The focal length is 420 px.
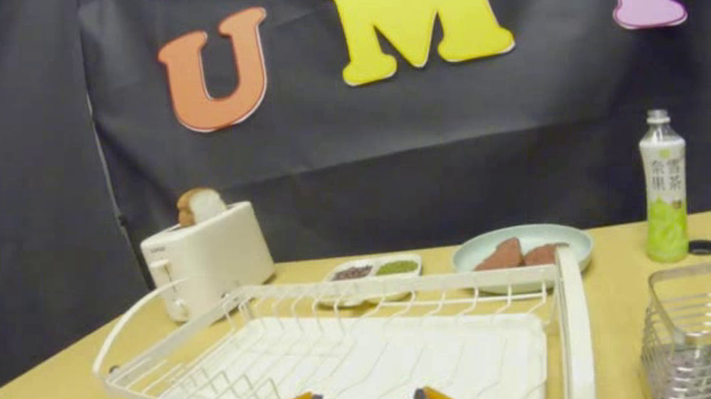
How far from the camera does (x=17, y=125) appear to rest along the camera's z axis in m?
0.776

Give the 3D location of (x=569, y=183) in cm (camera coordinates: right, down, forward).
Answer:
(39.2, -4.1, 70.9)

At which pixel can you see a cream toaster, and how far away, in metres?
(206, 259), 0.589 metres

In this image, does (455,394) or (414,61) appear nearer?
(455,394)

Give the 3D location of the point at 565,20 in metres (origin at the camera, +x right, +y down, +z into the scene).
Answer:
(0.379, -0.388, 0.642)

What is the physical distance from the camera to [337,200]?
86.2cm

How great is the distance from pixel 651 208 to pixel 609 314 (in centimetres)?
18.5

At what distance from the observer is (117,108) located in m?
0.960

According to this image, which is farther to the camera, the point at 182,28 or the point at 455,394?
the point at 182,28

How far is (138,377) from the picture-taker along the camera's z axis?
34.0cm

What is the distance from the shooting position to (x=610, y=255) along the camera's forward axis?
0.515m

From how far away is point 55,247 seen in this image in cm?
84.2

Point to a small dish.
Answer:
(372, 269)

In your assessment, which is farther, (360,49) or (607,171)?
(360,49)

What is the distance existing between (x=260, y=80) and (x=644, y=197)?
817 mm

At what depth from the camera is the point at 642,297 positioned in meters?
0.379

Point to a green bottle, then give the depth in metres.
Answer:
(664, 187), 0.413 metres

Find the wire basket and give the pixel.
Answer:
(701, 344)

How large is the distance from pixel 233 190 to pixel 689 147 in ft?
3.172

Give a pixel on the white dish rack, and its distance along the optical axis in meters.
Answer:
(359, 364), 0.383 meters

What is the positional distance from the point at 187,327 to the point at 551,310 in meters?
0.396

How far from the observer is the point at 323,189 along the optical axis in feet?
2.843
